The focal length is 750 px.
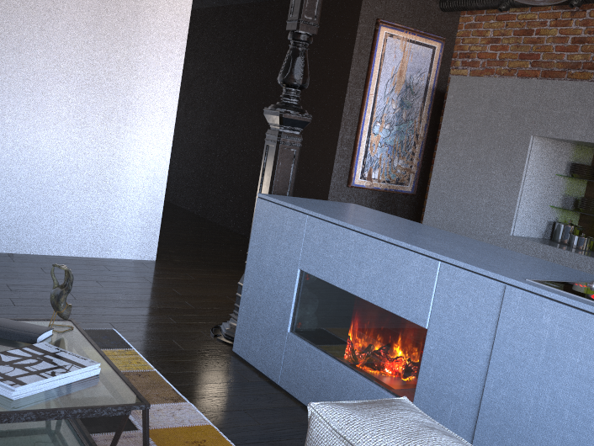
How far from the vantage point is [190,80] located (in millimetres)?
9261

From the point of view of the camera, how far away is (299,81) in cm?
393

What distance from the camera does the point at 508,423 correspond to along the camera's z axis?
2287 millimetres

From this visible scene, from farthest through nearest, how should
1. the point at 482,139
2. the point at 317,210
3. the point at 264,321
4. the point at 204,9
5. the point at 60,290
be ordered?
the point at 204,9
the point at 482,139
the point at 264,321
the point at 317,210
the point at 60,290

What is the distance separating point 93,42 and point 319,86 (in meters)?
2.23

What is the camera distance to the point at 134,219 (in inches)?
223

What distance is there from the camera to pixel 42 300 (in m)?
4.22

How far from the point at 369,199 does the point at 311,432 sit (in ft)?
17.7

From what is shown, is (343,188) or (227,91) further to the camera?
(227,91)

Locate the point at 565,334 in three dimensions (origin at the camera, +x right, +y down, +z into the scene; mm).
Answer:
(778, 323, 2137)

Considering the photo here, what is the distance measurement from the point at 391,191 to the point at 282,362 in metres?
3.66

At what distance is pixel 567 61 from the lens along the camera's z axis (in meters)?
5.87

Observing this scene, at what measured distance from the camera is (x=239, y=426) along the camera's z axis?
9.65ft

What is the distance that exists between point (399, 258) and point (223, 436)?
0.94 metres

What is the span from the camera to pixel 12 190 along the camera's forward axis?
5181 mm

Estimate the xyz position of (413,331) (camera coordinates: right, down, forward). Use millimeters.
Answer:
(427, 396, 2715)

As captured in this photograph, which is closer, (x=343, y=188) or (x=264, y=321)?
(x=264, y=321)

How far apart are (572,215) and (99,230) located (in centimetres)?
354

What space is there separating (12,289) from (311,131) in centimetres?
332

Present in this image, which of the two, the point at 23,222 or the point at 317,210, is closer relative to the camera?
the point at 317,210

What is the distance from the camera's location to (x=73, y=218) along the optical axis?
543 centimetres

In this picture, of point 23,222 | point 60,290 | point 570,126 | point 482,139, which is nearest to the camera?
point 60,290

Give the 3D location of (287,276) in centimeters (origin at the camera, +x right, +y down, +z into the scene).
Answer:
(-4, 25, 344)
